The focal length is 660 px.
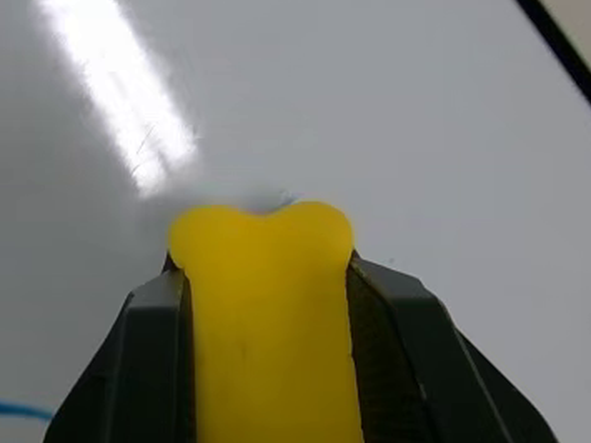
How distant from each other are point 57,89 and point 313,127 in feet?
0.166

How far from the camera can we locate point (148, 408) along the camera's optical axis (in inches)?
2.54

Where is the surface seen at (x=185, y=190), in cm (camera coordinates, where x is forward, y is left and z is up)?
(12.5, 2.1, 0.6)

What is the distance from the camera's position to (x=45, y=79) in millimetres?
121

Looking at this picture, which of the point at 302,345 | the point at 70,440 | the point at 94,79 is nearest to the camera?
the point at 70,440

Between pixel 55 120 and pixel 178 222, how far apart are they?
0.039 m

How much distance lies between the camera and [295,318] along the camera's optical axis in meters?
0.091

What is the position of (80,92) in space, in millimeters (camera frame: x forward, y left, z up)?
(122, 41, 25)

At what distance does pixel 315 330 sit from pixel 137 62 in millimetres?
67

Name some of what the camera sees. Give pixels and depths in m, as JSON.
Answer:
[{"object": "eraser", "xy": [265, 400], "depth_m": 0.085}]

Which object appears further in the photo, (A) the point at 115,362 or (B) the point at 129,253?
(B) the point at 129,253

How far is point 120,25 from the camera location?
12.6 centimetres

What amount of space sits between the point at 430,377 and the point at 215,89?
79 mm

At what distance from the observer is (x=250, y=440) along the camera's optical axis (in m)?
0.082

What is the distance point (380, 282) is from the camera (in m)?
0.088

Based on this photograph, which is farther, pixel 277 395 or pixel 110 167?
pixel 110 167

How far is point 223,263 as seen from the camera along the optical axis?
0.317 ft

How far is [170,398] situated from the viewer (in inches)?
2.58
